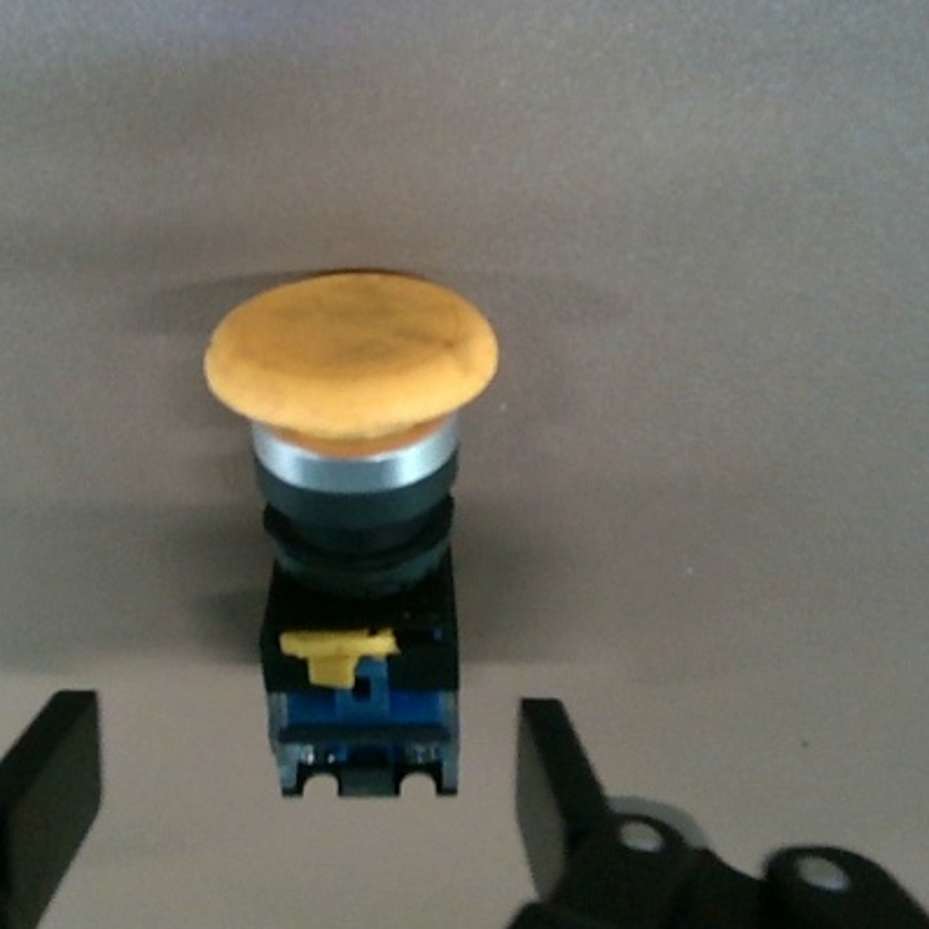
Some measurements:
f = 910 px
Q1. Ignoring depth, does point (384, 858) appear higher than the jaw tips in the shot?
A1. no

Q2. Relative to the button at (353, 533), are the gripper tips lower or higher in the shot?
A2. lower

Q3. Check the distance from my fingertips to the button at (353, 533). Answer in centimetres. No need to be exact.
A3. 7

